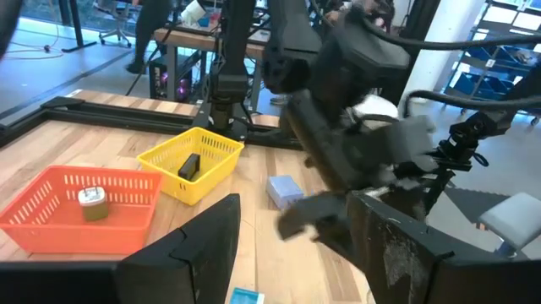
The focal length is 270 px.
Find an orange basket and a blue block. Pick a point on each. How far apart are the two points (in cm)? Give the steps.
Orange basket: at (51, 235), depth ≈ 29.7 cm
Blue block: at (284, 191), depth ≈ 45.7 cm
Offset in the image plane ≈ 26.3 cm
Depth offset = 45.7 − 29.7 = 16.0 cm
Total distance = √(offset in the image plane² + depth offset²) = √(26.3² + 16.0²) = 30.8 cm
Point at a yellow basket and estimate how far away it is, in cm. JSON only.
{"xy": [162, 160], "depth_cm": 46.9}
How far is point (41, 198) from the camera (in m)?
0.347
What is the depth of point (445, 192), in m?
2.271
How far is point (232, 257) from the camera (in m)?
0.089
